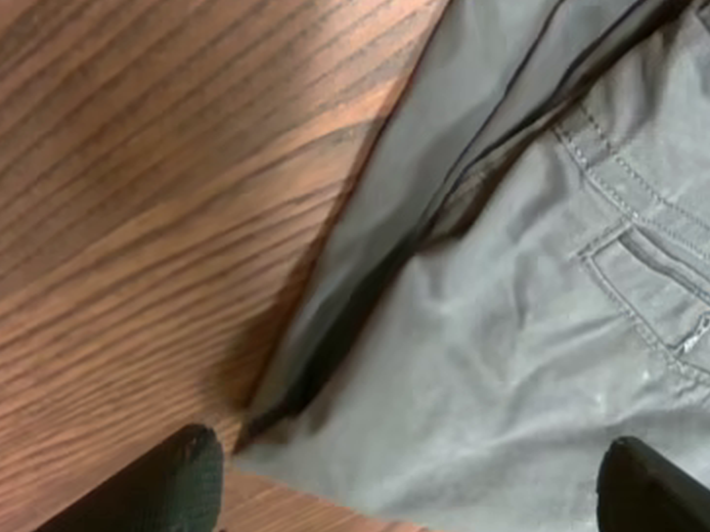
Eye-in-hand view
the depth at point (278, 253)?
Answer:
About 8.3 in.
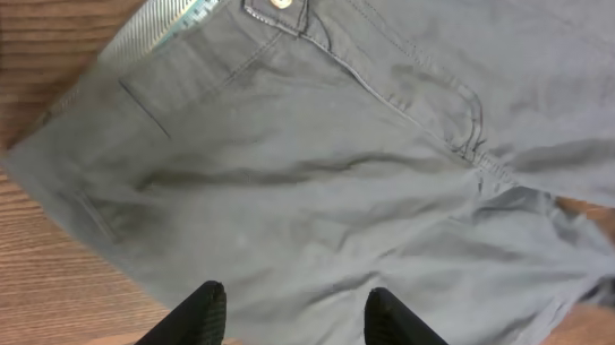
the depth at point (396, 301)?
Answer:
About 3.2 in.
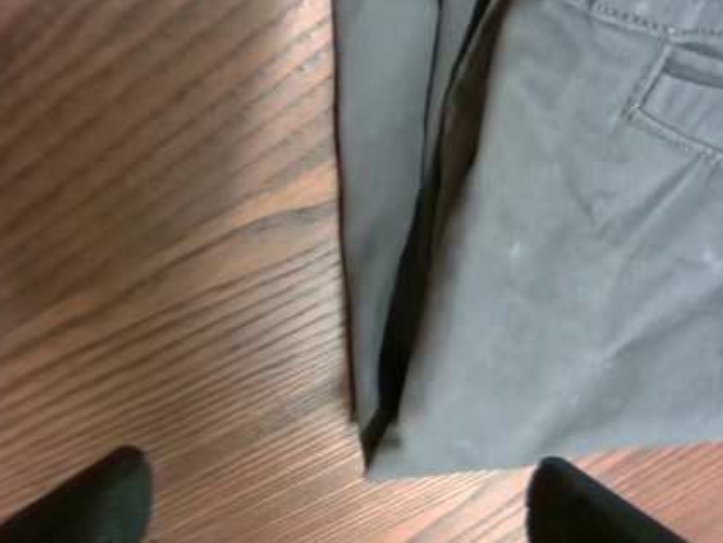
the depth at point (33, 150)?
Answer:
About 5.6 in.
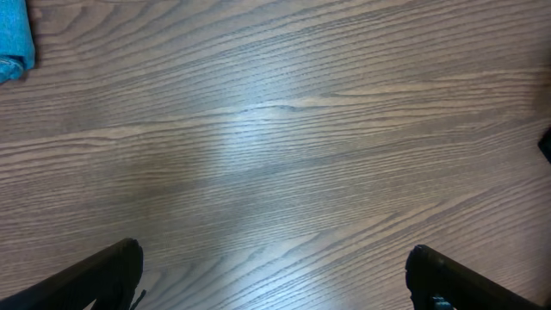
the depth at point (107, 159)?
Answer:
About 11.2 in.
